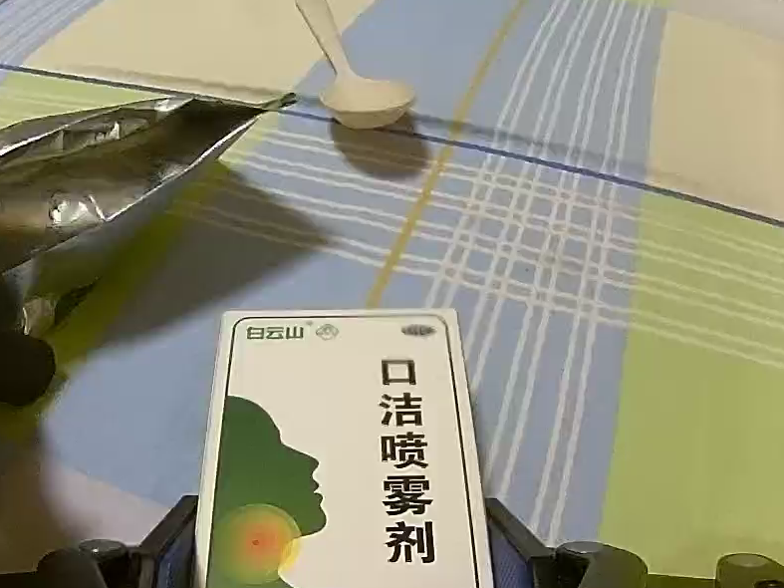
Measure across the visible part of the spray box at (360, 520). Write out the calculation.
Actual size: about 4.7 cm
Edges: (196, 522), (485, 519)
Size in pixels = sqrt((485 - 196)^2 + (522 - 519)^2) = 289 px
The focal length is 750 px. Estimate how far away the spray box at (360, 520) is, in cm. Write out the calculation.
Depth = focal length * actual size / size in pixels = 750 * 4.7 / 289 = 12.2 cm
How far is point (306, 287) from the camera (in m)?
0.211
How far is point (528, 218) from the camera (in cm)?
23.0
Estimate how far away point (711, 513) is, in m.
0.160
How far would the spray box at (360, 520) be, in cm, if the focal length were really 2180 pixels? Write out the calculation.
Depth = focal length * actual size / size in pixels = 2180 * 4.7 / 289 = 35.5 cm
